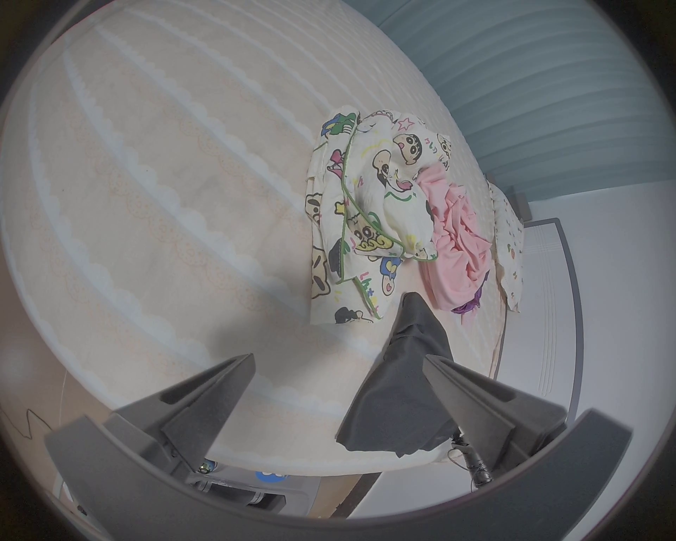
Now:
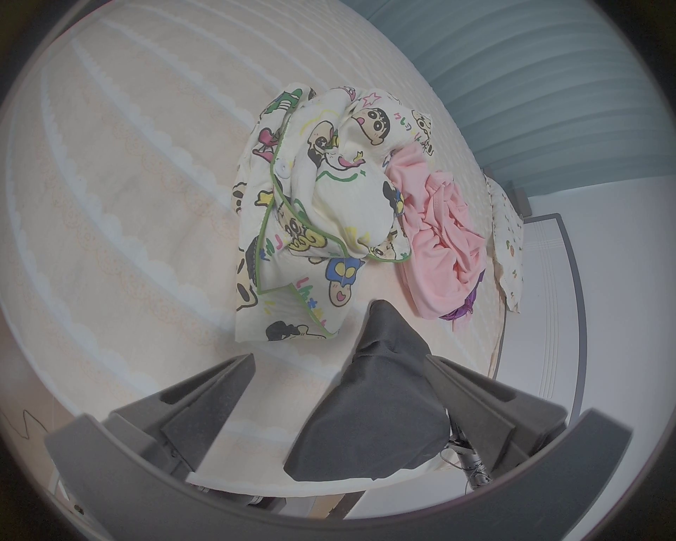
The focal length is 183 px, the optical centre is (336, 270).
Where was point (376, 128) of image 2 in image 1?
[412, 152]
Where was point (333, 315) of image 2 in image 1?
[383, 302]
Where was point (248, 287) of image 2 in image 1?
[323, 279]
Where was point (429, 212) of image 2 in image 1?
[448, 221]
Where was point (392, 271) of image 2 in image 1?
[417, 269]
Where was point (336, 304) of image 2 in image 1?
[385, 293]
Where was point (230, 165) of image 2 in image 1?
[300, 176]
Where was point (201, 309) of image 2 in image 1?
[283, 298]
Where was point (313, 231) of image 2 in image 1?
[385, 237]
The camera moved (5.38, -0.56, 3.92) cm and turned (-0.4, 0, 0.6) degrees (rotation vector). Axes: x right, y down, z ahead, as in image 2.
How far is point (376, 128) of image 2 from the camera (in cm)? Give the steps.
Same point in image 1: (412, 152)
Lens distortion: too large to triangulate
Estimated depth ~ 16.0 cm
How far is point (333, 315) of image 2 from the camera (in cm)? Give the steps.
Same point in image 1: (383, 302)
Lens distortion: small
Corrected for the turn = (383, 302) rotated by (0.4, 0, -0.6) degrees = (383, 300)
Parallax in x = 383 - 333 = 50 px
Pixels from centre = 383 - 336 = 47 px
Depth = (focal length * move right - pixels from centre * move ahead) / parallax = (183 * 5.38 - 47 * 3.92) / 50 = (984.54 - 184.24) / 50 = 800.3 / 50 = 16.0 cm
